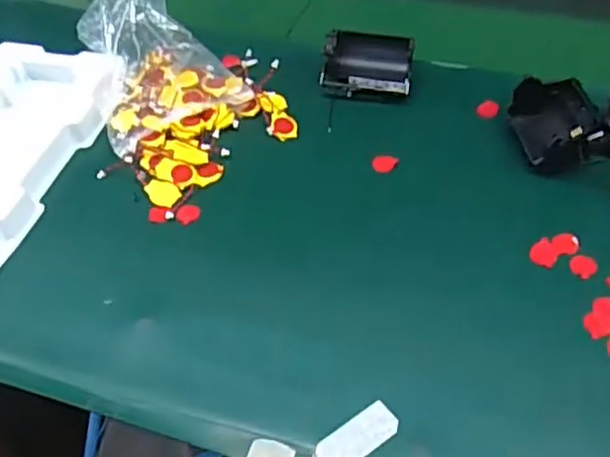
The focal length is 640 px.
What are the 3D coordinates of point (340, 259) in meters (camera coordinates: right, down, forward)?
(0.023, 0.020, 0.413)

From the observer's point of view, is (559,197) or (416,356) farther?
(559,197)

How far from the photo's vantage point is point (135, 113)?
19.72 inches

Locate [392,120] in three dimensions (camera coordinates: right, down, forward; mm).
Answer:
(69, -86, 505)

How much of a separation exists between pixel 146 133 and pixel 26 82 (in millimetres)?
139

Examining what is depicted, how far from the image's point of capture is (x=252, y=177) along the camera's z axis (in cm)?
46.9

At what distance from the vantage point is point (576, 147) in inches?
17.43

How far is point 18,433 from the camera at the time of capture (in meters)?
0.724

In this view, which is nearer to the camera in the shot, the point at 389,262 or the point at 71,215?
the point at 389,262

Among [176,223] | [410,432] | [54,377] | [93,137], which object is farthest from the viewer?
[93,137]

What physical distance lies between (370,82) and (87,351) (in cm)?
29.7

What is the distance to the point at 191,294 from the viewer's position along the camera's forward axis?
41.1cm

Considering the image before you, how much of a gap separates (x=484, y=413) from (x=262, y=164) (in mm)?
236

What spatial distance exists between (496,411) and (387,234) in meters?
0.133

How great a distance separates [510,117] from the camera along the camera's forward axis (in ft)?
1.611

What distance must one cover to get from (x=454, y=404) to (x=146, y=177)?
265 mm

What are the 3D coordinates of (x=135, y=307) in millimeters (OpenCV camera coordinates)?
(-107, 50, 408)

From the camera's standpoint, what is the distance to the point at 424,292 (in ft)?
1.282

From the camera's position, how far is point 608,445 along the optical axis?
330 mm

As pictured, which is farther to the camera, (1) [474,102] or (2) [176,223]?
(1) [474,102]

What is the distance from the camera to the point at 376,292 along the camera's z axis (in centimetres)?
39.4

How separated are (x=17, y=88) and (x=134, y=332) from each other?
0.874 feet

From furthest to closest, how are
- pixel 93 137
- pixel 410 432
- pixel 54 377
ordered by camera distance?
pixel 93 137, pixel 54 377, pixel 410 432
